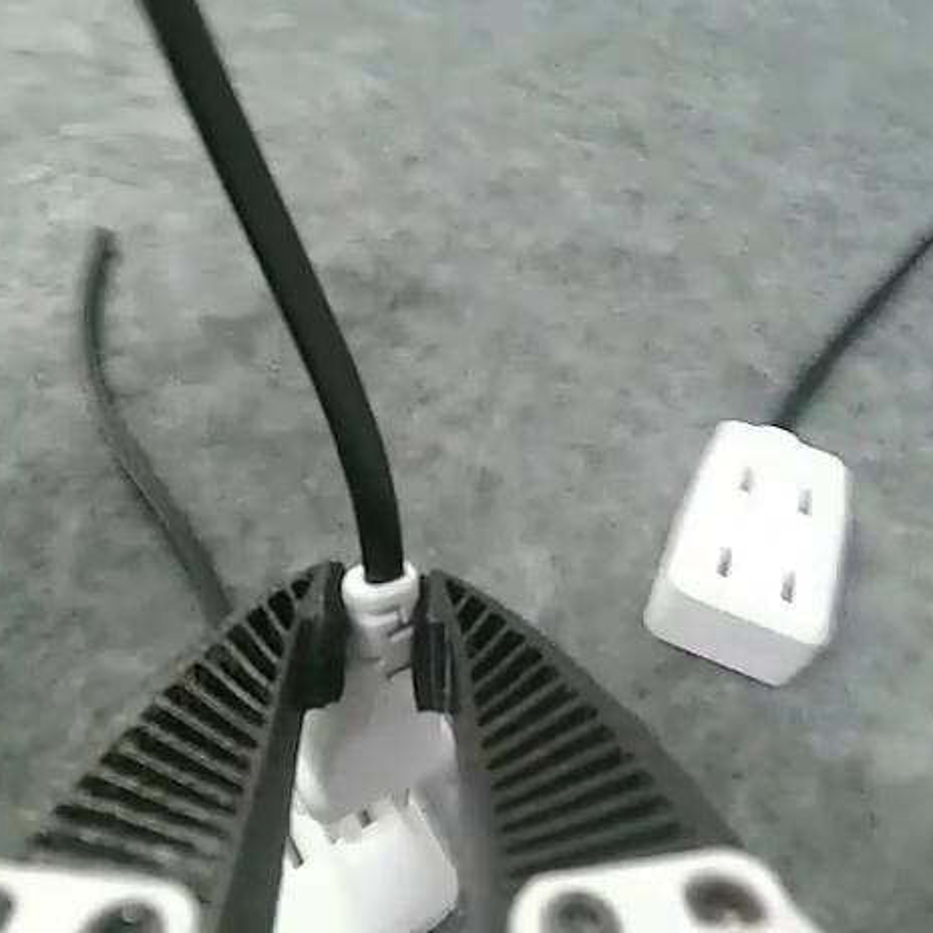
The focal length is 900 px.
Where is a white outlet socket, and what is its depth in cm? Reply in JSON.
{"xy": [753, 547], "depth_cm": 17.0}
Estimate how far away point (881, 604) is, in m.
0.19
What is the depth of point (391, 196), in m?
0.25
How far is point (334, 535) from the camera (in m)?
0.19
